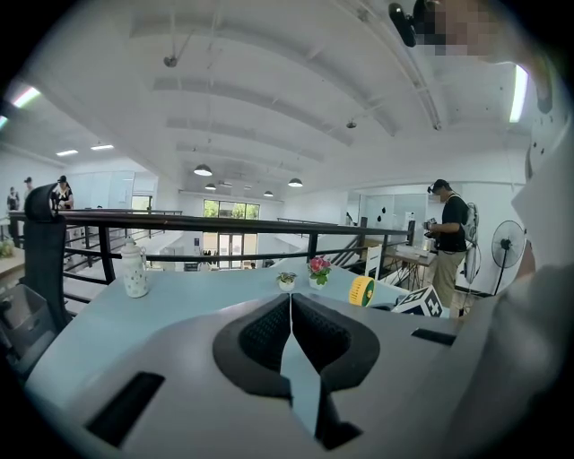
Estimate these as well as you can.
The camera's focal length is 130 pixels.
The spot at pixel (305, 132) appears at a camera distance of 3.55 m.
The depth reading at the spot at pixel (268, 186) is 6.61 m.
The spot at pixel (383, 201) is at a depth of 4.71 m.
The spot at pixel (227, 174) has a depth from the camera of 5.69 m.
